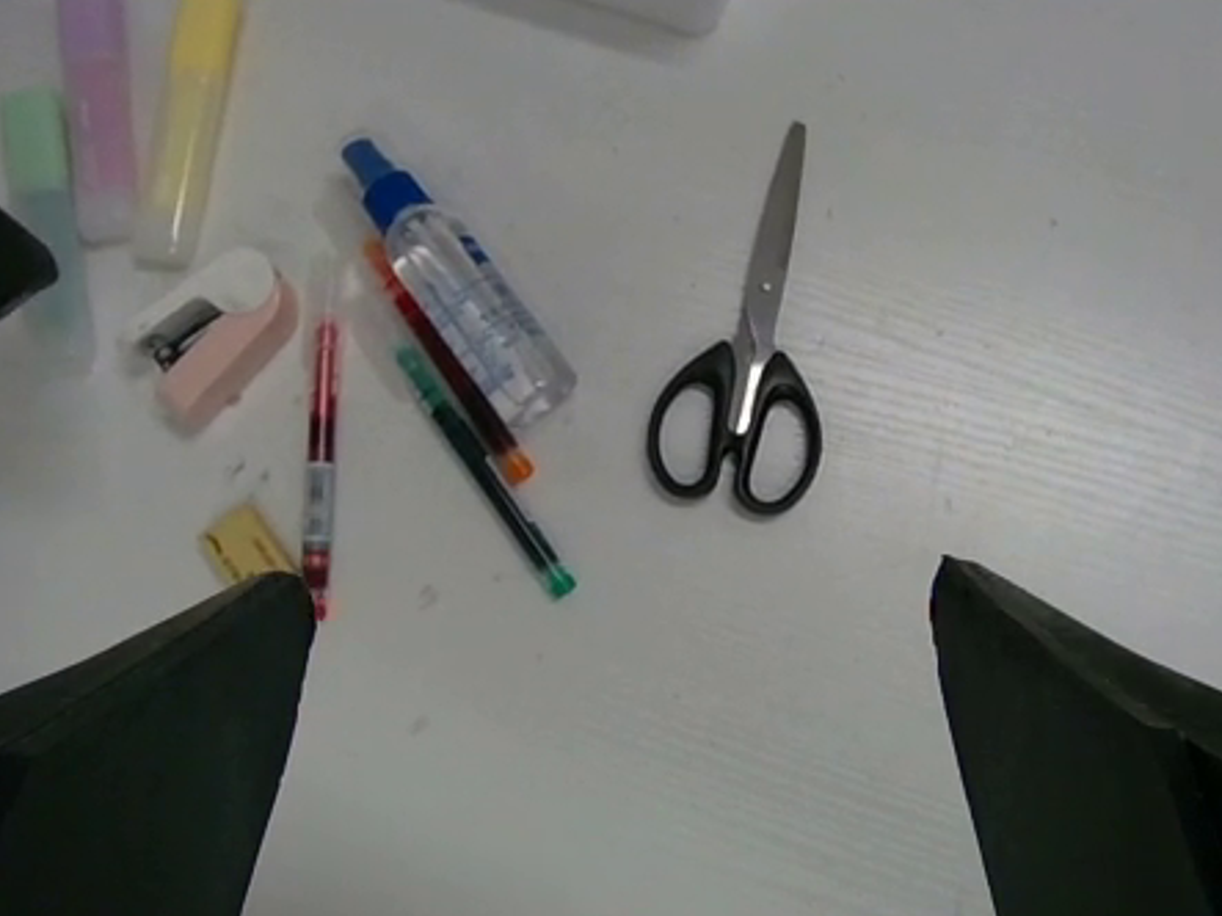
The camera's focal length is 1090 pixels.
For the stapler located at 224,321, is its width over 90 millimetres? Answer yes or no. No
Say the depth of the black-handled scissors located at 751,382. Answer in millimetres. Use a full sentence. The distance between the lens and the black-handled scissors located at 751,382 is 409 millimetres.
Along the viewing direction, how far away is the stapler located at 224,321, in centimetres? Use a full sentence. The stapler located at 224,321 appears at a camera distance of 39.9 centimetres.
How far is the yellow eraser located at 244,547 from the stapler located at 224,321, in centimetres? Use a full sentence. The straight-line distance between the yellow eraser located at 244,547 and the stapler located at 224,321 is 8.3 centimetres.
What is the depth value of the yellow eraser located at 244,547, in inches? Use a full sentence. In this image, the depth of the yellow eraser located at 244,547 is roughly 15.5 inches.
